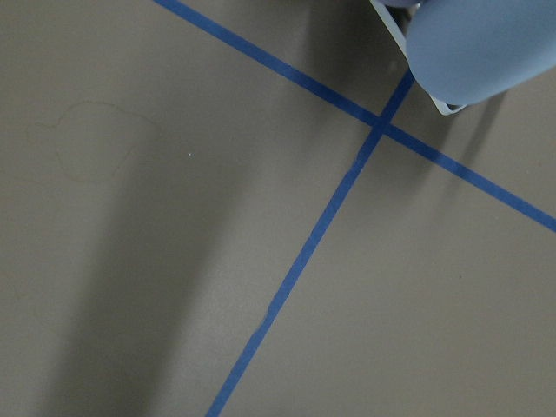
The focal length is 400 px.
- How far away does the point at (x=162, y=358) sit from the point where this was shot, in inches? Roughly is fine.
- Close to 14 inches.
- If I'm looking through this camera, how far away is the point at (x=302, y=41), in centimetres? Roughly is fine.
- Approximately 32 centimetres.
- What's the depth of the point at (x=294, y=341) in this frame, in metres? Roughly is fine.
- The depth is 0.35 metres.
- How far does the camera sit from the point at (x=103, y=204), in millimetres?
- 332 millimetres or so.
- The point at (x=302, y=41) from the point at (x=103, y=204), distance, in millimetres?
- That's roughly 210 millimetres.
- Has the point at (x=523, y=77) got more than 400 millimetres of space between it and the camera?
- Nope
